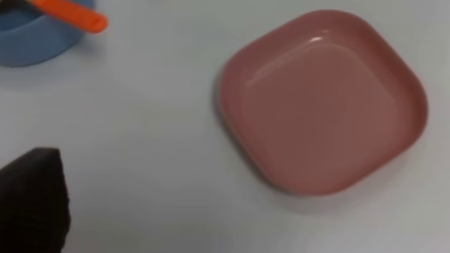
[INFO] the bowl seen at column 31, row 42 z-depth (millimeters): 395
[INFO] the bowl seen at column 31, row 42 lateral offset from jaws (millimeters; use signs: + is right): -183
